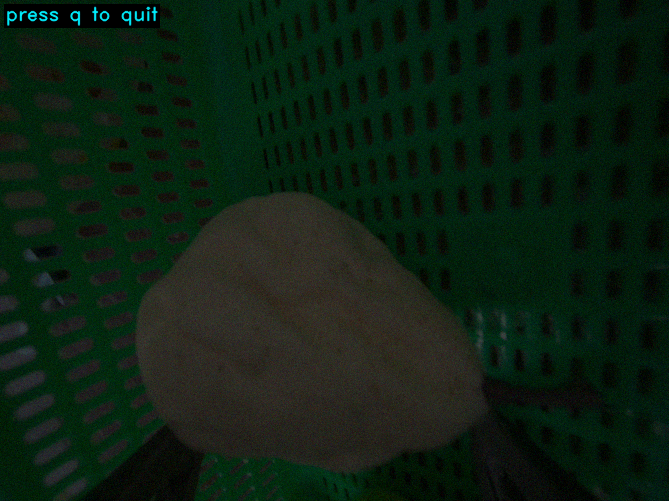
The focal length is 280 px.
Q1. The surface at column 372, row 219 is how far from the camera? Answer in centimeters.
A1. About 9.6 centimetres

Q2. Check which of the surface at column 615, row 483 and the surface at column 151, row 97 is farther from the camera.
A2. The surface at column 151, row 97

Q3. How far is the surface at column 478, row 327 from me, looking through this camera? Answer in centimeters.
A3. About 8.6 centimetres

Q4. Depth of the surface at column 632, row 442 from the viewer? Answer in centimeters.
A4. About 7.3 centimetres

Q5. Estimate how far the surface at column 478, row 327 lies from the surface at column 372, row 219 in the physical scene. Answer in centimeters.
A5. About 4.6 centimetres

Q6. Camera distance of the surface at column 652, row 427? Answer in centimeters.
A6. About 7.0 centimetres

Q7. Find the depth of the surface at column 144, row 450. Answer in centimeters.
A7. About 7.0 centimetres

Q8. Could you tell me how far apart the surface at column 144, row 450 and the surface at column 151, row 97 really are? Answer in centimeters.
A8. About 10.8 centimetres

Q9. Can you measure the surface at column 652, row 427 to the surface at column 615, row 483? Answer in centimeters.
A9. About 2.0 centimetres

